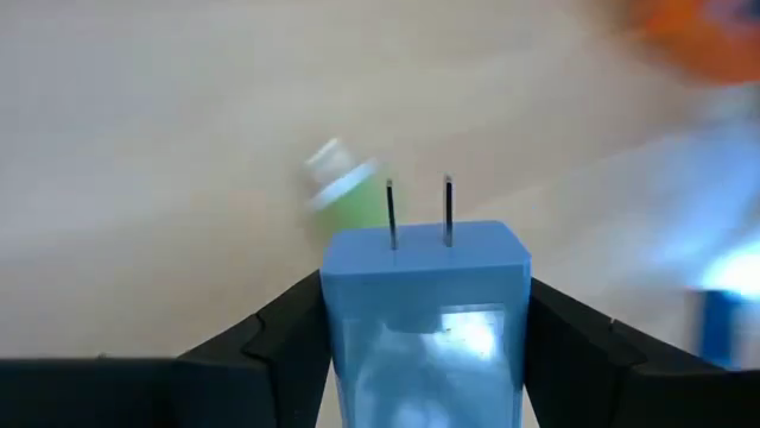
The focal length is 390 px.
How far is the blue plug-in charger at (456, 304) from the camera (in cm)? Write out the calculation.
True size ~ 4.2 cm
Edge pixels: (327, 304), (527, 304)
Apparent size = 527 - 327 = 200 px
Distance = focal length * true size / apparent size = 390 * 4.2 / 200 = 8.2 cm
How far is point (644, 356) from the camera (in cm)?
6.0
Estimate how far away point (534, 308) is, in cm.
8.4
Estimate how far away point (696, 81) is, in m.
0.371
